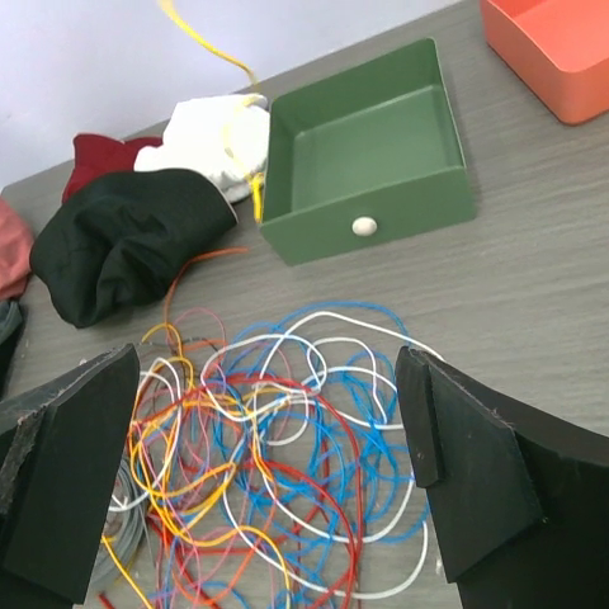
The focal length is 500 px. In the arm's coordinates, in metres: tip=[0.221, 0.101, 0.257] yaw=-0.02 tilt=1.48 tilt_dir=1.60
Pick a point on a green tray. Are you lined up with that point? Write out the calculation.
Green tray: pixel (363, 142)
Where the gripper would land if it went straight down: (442, 515)
Gap right in the picture ≈ -0.013 m
Gap up in the picture ≈ 0.380 m
Picture right, in the arm's axes = (cos(yaw), sin(yaw)) = (cos(-0.02), sin(-0.02)) = (1.000, -0.020)
Picture up, in the arm's axes = (-sin(yaw), cos(yaw)) = (0.020, 1.000)
Move = gap right × picture right + gap up × picture up = -0.013 × (1.000, -0.020) + 0.380 × (0.020, 1.000) = (-0.005, 0.380) m
Goal = tip + move = (0.221, 0.101) + (-0.005, 0.380) = (0.216, 0.481) m
Distance to move = √((-0.005)² + 0.380²) = 0.380 m
Lined up (within 0.02 m)? 0.380 ≥ 0.02, so no
